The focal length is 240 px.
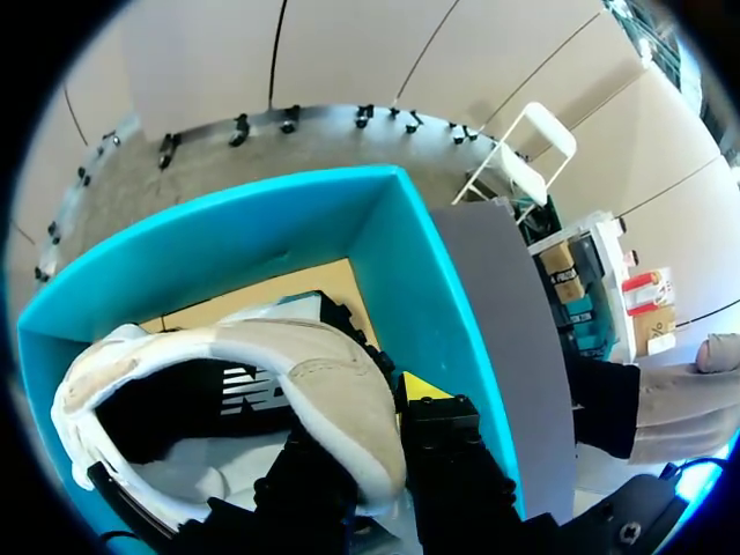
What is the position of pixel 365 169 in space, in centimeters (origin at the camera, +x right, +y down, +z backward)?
(-1.1, -6.4, -12.5)

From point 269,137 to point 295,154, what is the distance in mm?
233

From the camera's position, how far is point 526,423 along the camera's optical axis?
28.8 cm

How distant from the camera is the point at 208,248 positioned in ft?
0.388

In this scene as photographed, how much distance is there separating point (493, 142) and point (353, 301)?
2.394 meters

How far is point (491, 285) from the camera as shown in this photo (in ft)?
1.085

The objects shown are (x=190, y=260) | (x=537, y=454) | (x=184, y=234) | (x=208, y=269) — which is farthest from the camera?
(x=537, y=454)

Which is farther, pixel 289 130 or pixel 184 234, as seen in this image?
pixel 289 130

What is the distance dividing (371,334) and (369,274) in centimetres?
6.5

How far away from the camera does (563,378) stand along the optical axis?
34.7cm

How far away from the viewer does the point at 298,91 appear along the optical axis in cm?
101.5

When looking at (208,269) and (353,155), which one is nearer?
(208,269)

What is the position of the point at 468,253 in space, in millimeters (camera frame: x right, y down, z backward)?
(117, -44, -330)

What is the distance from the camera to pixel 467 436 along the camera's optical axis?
0.232 ft

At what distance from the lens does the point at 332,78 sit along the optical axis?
0.995 m

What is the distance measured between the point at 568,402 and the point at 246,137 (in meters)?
1.784

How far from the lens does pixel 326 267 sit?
241 mm

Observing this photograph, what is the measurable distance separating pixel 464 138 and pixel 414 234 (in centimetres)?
206.8

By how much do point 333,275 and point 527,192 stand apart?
1.289 metres

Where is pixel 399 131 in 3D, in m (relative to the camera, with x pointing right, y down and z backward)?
(0.094, -1.089, -1.485)

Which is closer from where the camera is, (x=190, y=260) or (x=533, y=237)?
(x=190, y=260)

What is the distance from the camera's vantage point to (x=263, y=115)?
1147mm

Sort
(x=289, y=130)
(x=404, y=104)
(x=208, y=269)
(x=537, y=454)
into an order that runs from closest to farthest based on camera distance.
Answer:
(x=208, y=269)
(x=537, y=454)
(x=289, y=130)
(x=404, y=104)
